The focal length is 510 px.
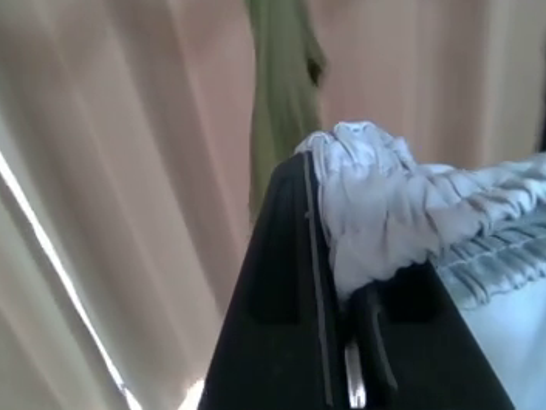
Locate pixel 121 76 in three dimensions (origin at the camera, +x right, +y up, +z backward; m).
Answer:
(-0.178, 0.152, -0.590)

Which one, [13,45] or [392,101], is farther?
[392,101]

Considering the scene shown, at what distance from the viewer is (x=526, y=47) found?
0.72 m

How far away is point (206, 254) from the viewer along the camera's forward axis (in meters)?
0.76

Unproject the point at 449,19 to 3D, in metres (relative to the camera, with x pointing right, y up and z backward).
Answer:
(0.241, 0.256, -0.677)

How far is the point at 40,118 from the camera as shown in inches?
23.20

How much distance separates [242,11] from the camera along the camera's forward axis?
23.44 inches

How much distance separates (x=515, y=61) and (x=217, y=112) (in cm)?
45.1

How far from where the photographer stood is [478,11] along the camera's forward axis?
684 mm

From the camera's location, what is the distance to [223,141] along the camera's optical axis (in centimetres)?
67.3

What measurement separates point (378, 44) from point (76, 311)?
0.58m

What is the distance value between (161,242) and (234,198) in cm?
12.2

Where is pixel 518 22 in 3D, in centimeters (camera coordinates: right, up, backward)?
(35.0, 26.1, -70.0)

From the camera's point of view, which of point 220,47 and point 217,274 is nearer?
point 220,47

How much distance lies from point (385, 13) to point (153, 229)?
43.3 cm

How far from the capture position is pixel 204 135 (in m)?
0.66

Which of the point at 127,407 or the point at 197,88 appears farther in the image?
the point at 127,407

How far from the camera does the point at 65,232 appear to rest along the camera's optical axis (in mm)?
675

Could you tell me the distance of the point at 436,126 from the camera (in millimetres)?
769

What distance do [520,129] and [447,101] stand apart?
150 millimetres

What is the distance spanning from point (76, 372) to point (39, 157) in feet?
1.27
